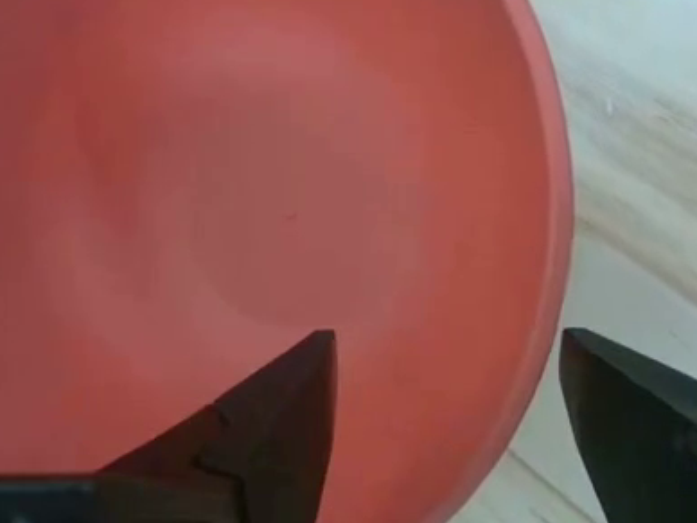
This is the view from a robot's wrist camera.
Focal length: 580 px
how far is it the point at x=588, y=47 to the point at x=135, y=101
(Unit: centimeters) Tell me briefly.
Just about 12.0 cm.
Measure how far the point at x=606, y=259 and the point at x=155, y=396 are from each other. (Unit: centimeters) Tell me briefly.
It comes to 12.3 cm.
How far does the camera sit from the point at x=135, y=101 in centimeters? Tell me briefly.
The camera is 15.9 cm from the point at x=135, y=101.
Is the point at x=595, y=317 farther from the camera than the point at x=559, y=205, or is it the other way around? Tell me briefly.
The point at x=595, y=317, it's more distant.
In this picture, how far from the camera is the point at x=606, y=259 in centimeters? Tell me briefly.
I'd say 14.7 cm.
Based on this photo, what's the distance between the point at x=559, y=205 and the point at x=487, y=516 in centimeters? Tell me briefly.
10.6 cm or so.
